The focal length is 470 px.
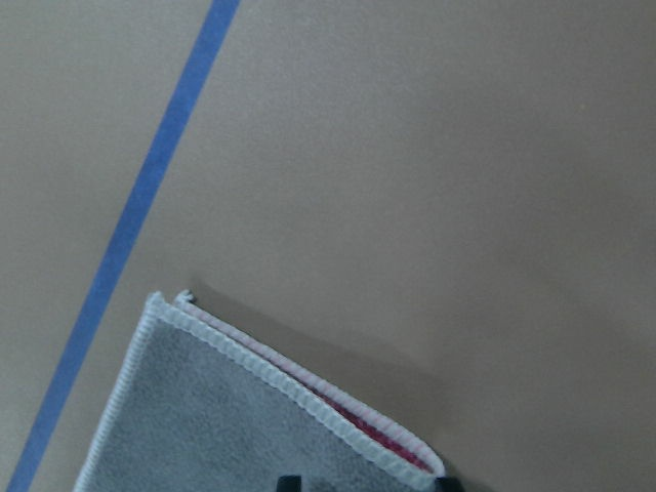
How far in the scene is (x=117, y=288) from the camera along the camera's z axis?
195 mm

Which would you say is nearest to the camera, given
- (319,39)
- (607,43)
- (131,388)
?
(607,43)

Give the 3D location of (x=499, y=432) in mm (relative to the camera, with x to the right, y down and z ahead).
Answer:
(60, 65, 165)

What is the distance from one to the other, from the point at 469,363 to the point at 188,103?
0.14 m

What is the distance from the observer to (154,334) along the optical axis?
7.37 inches

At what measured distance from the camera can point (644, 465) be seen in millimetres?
155

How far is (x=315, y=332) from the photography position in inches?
6.98

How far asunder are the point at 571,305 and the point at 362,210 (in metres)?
0.08

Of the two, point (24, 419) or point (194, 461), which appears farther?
point (24, 419)

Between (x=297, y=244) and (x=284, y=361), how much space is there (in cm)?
4.5

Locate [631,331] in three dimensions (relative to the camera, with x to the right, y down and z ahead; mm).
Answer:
(98, 28, 152)

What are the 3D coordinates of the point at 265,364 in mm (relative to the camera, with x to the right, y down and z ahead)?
(-23, 45, 176)

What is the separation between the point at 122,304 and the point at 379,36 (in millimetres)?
145

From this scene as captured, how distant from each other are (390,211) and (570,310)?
68 millimetres

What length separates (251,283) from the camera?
0.595ft

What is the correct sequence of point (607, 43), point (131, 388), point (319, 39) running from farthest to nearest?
point (131, 388), point (319, 39), point (607, 43)

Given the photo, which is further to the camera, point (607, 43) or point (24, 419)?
point (24, 419)

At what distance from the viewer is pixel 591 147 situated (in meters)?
0.15

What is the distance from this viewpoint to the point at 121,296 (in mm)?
195

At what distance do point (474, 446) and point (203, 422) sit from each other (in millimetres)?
102

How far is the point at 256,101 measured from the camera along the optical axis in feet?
0.57

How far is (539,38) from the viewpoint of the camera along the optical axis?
151 millimetres

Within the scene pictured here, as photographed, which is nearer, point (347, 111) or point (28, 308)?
point (347, 111)
